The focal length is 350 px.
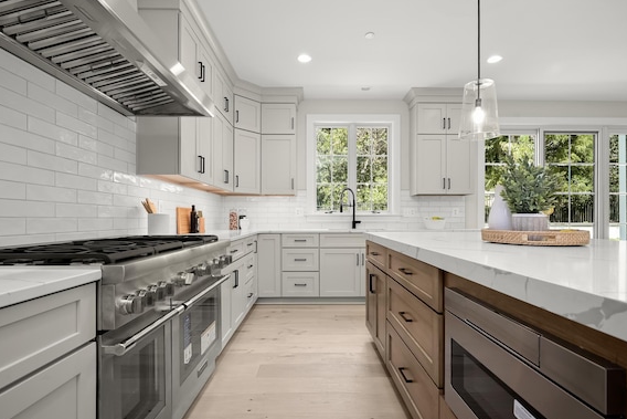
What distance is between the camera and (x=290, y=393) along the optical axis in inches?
80.3

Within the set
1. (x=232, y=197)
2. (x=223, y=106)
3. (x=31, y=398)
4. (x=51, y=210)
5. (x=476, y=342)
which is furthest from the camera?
(x=232, y=197)

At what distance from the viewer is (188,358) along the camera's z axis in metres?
1.72

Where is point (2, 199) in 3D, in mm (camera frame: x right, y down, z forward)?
(-1291, -41, 1440)

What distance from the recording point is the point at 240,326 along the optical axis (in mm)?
3279

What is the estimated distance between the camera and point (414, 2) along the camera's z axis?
2.68 metres

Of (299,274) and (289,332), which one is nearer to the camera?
(289,332)

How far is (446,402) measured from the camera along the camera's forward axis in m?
1.20

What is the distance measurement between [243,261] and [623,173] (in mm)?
5368

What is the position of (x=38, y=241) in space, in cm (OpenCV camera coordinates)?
(-128, 15, 161)

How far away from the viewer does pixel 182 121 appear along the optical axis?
2.60m

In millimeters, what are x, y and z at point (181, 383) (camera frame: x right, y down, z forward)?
(-624, 820, 1637)

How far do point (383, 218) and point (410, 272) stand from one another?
126 inches

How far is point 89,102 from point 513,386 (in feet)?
7.77

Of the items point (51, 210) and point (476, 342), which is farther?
point (51, 210)

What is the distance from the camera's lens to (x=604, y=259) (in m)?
0.98

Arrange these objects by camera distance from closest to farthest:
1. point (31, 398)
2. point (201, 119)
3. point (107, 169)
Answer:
point (31, 398)
point (107, 169)
point (201, 119)

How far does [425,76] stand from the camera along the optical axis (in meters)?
4.10

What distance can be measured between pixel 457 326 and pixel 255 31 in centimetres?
298

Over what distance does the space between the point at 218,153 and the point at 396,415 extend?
2.73 m

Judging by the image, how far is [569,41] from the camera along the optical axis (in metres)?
3.28

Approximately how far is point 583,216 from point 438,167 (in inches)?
88.4

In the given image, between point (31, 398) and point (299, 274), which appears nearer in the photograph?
point (31, 398)
